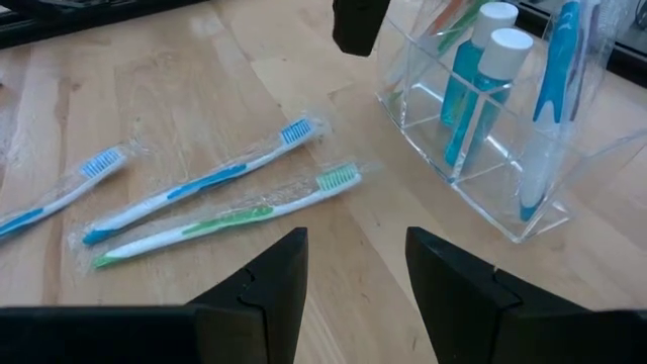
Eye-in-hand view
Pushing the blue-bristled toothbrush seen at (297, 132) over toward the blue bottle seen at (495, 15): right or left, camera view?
Right
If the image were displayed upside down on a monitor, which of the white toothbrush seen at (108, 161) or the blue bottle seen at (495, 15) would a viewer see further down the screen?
The blue bottle
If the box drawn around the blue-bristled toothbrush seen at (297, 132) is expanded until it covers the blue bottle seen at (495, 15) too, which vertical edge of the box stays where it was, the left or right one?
Left
